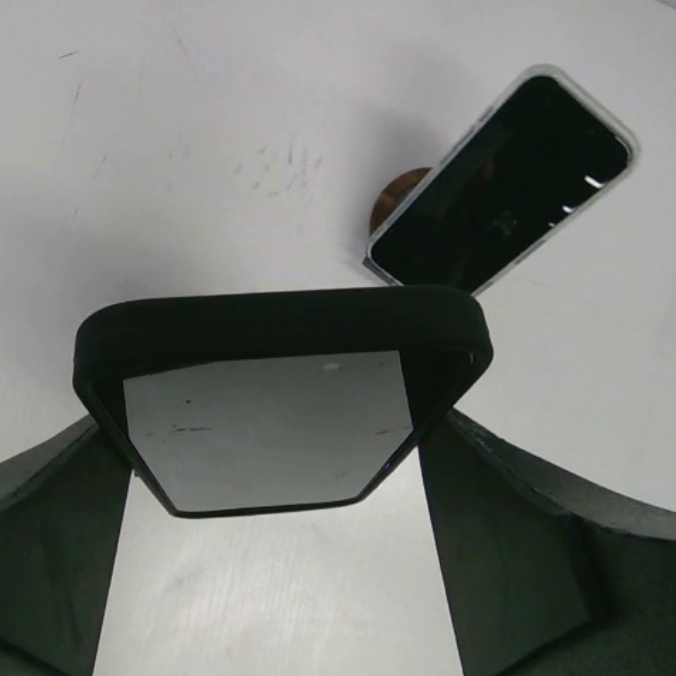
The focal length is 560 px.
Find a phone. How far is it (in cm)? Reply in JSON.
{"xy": [546, 152], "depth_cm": 28.7}
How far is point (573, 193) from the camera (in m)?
0.294
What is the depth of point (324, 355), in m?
0.090
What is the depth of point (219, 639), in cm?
36.9
